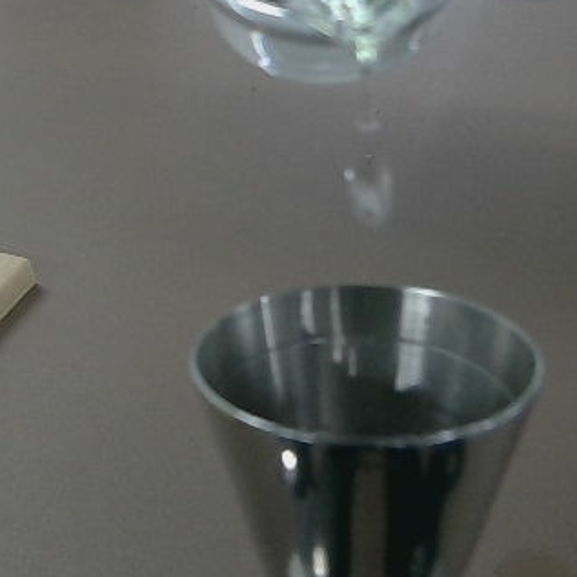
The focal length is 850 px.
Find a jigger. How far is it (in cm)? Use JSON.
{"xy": [366, 423], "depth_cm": 14.4}
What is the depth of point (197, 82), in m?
0.628
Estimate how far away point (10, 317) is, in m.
0.424
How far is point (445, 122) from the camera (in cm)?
56.2
